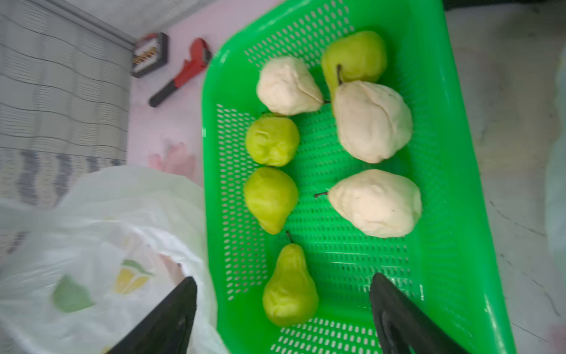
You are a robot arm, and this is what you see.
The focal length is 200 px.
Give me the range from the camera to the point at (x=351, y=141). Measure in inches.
Approximately 8 inches.
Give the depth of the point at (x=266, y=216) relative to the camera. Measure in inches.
Approximately 10 inches.
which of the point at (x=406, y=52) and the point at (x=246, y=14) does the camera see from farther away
The point at (x=246, y=14).
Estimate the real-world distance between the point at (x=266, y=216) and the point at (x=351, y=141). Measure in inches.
Approximately 5 inches.
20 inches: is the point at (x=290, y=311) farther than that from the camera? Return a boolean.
False
